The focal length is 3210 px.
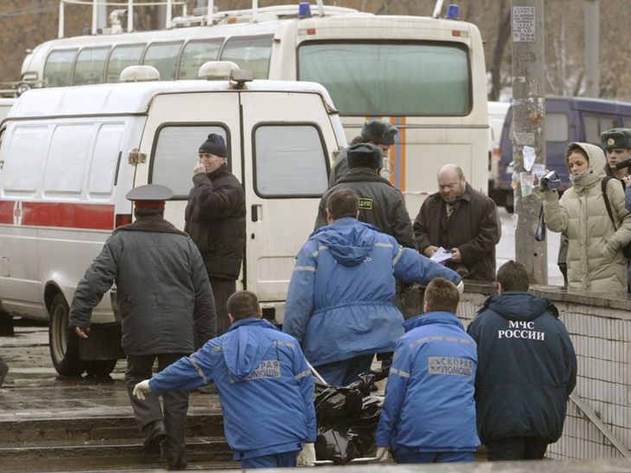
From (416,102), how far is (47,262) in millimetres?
12151

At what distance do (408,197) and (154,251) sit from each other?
53.1 ft

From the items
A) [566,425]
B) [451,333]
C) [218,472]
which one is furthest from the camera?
[566,425]

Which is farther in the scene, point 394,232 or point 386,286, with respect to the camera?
point 394,232

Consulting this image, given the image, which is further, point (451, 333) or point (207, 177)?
point (207, 177)

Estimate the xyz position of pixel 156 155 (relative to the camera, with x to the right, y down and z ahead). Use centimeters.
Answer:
(-112, -57, 2253)

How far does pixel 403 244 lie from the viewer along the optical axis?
64.0 ft

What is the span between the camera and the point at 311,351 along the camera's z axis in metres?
16.1

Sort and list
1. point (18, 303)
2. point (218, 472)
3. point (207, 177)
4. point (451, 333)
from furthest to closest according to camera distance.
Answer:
point (18, 303), point (207, 177), point (451, 333), point (218, 472)

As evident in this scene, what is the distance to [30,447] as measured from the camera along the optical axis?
18986 mm

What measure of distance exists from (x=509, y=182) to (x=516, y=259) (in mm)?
46506

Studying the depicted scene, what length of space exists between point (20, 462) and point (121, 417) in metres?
1.22

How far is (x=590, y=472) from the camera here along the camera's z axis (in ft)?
29.3

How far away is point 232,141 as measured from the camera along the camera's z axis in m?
23.1

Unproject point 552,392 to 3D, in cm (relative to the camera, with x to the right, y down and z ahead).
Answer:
(107, 70, 1444)

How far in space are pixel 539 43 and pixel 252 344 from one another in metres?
12.8

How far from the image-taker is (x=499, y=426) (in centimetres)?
1434

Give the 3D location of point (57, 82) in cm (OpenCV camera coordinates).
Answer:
(-367, -220, 4572)

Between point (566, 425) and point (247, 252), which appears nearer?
point (566, 425)

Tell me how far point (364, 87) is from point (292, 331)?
20017mm

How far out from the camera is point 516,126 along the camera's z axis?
86.8ft

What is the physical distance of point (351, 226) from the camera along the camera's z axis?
16.4 m

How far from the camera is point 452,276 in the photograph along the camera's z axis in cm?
1681
